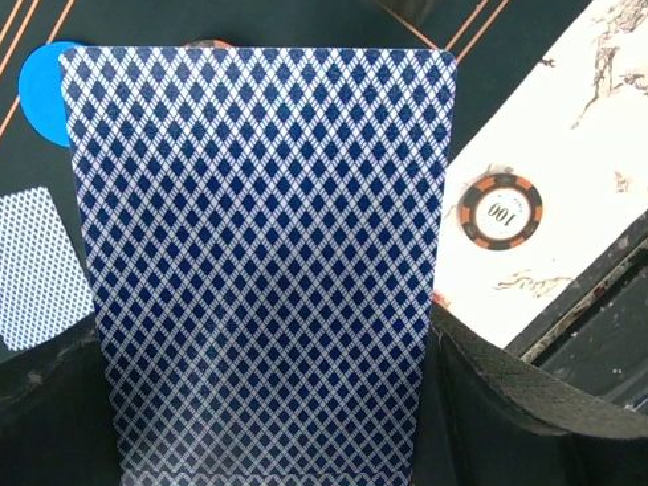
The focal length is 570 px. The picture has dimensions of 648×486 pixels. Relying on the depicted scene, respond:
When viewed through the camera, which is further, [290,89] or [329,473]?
[329,473]

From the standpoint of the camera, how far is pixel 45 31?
26.0 centimetres

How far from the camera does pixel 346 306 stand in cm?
10.8

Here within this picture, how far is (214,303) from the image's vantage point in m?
0.107

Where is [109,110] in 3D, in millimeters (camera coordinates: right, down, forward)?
(-36, -22, 93)

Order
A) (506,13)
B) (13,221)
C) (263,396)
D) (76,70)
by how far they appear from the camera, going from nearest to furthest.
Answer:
(76,70), (263,396), (506,13), (13,221)

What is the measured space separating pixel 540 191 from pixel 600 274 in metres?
0.062

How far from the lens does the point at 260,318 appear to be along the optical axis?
0.108 metres

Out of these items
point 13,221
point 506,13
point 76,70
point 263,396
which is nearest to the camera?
point 76,70

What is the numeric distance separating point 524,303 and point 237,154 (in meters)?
0.258

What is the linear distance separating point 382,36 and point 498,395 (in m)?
0.213

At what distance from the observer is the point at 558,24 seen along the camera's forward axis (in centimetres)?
26.1

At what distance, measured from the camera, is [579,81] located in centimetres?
27.2

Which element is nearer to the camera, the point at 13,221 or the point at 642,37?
the point at 642,37

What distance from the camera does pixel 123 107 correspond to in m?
0.093

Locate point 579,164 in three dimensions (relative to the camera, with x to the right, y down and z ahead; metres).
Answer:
(0.126, -0.039, 0.287)

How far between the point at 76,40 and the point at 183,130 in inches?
8.12

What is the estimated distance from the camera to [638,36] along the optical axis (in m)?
0.264

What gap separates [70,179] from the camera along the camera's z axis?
0.288 meters

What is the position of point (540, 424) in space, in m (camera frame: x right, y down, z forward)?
(0.026, 0.022, 0.069)

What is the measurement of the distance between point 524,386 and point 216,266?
55 millimetres

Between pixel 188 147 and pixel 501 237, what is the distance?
0.742 feet

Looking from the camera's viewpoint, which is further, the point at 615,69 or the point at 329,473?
the point at 615,69
